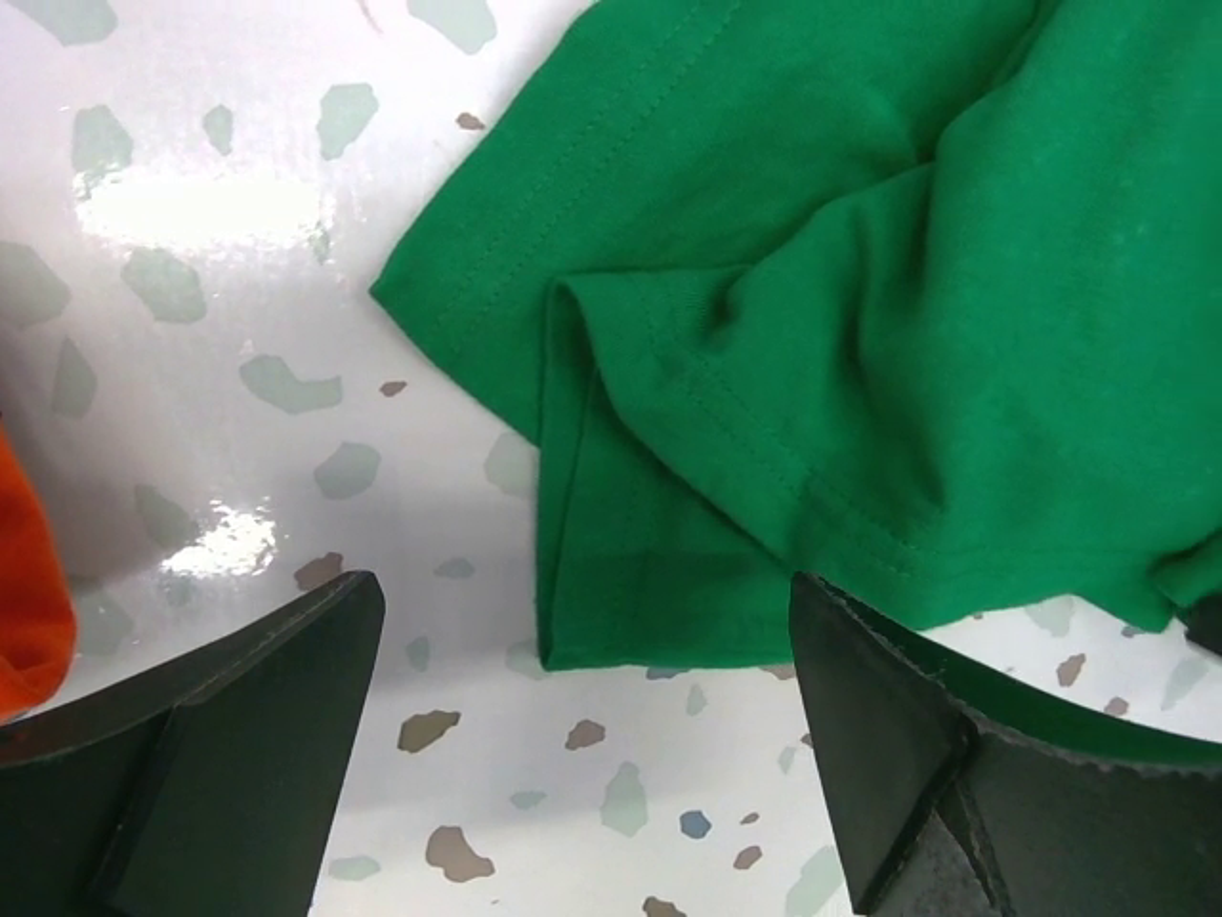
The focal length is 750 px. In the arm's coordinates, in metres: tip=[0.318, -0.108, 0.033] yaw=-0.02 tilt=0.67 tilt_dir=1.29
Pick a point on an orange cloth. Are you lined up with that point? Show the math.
Orange cloth: pixel (35, 602)
Where the gripper would land if lowered vertically: (567, 556)
Offset right in the image ≈ -0.092 m
Offset up in the image ≈ 0.007 m, ignoring height (the point only appears below the landing spot because of the viewpoint)
Image right, in the arm's axes = (cos(yaw), sin(yaw)) = (cos(-0.02), sin(-0.02)) = (1.000, -0.020)
Image up, in the arm's axes = (-sin(yaw), cos(yaw)) = (0.020, 1.000)
Move = offset right * image right + offset up * image up = -0.092 * (1.000, -0.020) + 0.007 * (0.020, 1.000) = (-0.092, 0.009) m
Goal = tip + move = (0.318, -0.108) + (-0.092, 0.009) = (0.226, -0.099) m
Distance to move = sqrt((-0.092)^2 + 0.009^2) = 0.092 m
Lined up (within 0.02 m)? 0.092 >= 0.02, so no
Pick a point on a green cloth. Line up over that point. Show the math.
Green cloth: pixel (833, 287)
Where the gripper would land if lowered vertically: (567, 556)
Offset right in the image ≈ 0.052 m
Offset up in the image ≈ 0.059 m
Image right, in the arm's axes = (cos(yaw), sin(yaw)) = (cos(-0.02), sin(-0.02)) = (1.000, -0.020)
Image up, in the arm's axes = (-sin(yaw), cos(yaw)) = (0.020, 1.000)
Move = offset right * image right + offset up * image up = 0.052 * (1.000, -0.020) + 0.059 * (0.020, 1.000) = (0.053, 0.058) m
Goal = tip + move = (0.318, -0.108) + (0.053, 0.058) = (0.371, -0.050) m
Distance to move = sqrt(0.053^2 + 0.058^2) = 0.079 m
Lined up already (within 0.02 m)? 0.079 >= 0.02, so no
